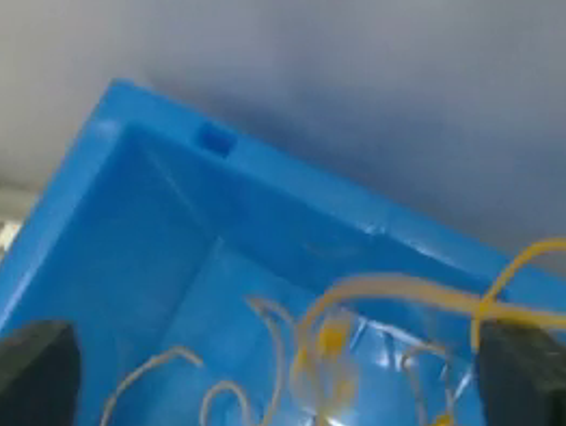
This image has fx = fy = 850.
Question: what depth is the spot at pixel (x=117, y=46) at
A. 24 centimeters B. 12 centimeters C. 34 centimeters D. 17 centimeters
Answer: A

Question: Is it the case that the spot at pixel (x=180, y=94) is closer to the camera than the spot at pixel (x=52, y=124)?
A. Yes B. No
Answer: A

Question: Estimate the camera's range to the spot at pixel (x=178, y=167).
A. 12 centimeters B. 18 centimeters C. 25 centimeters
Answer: C

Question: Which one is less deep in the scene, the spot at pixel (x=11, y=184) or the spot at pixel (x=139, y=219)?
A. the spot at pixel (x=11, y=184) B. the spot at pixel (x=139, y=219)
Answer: B

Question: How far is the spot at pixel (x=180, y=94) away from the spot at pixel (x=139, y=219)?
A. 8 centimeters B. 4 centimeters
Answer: B

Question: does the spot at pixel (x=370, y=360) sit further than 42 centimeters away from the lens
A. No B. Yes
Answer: A

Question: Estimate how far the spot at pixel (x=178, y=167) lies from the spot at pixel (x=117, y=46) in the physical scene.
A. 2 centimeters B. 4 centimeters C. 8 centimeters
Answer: B

